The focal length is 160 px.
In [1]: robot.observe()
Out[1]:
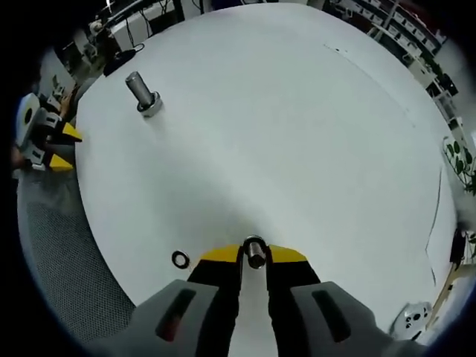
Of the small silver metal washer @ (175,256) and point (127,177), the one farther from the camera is point (127,177).
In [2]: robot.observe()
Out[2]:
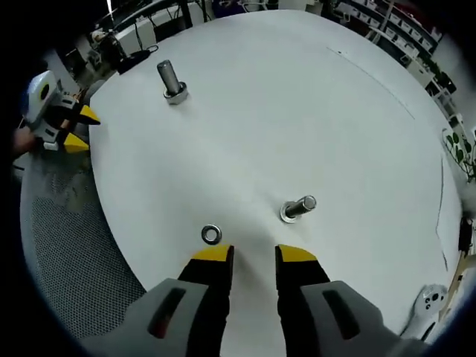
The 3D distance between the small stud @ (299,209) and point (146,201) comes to 157 millimetres.
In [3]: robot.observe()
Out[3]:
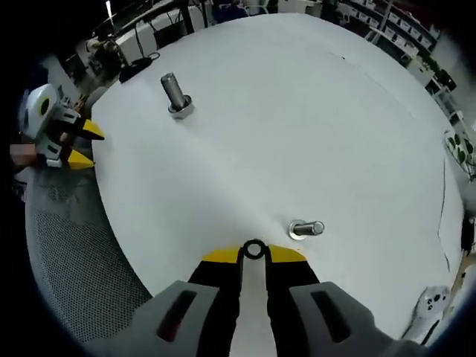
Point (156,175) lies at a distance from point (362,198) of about 258 millimetres.
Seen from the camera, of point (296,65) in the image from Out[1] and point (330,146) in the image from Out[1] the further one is point (296,65) in the image from Out[1].
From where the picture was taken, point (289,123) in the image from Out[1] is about 170 millimetres away.
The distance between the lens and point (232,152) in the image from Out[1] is 159 millimetres.
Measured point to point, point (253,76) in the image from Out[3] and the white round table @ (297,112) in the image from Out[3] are 105 millimetres apart.
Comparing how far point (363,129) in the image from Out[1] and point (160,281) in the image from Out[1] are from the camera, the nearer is point (160,281) in the image from Out[1].
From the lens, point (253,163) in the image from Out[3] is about 174 millimetres away.
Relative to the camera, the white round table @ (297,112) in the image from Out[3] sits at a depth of 197 millimetres.
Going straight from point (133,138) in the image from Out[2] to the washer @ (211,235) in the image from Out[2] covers 176 millimetres.
